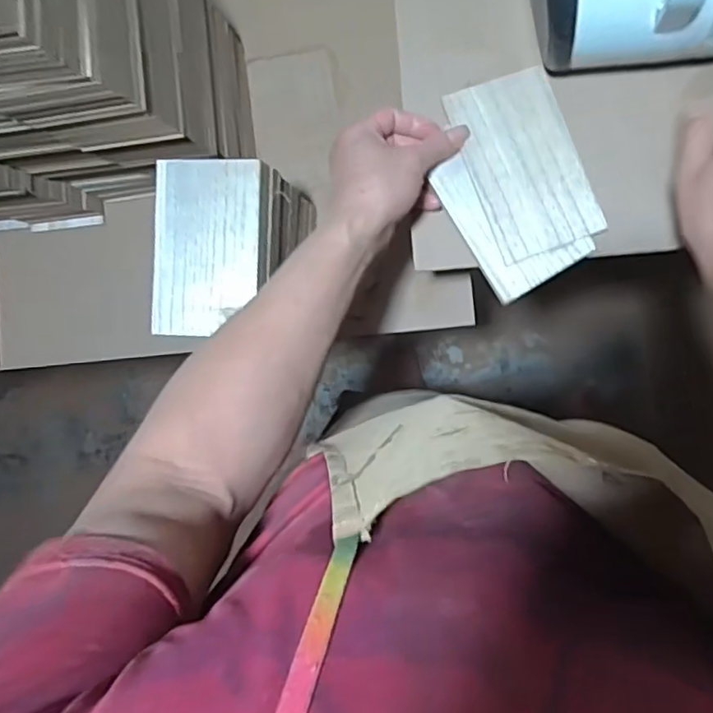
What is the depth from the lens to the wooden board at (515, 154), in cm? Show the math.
Opposite edges: (490, 80), (558, 247)
True size parallel to the image plane ≈ 15.9 cm
Size in pixels = √((558 − 490)² + (247 − 80)²) = 180 px
Focal length ≈ 610 px
Depth = focal length × true size ÷ size in pixels = 610 × 15.9 ÷ 180 = 53.9 cm
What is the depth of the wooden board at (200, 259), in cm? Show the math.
Opposite edges: (208, 158), (207, 337)
True size parallel to the image plane ≈ 16.1 cm
Size in pixels = √((208 − 207)² + (337 − 158)²) = 179 px
Depth = focal length × true size ÷ size in pixels = 610 × 16.1 ÷ 179 = 54.9 cm
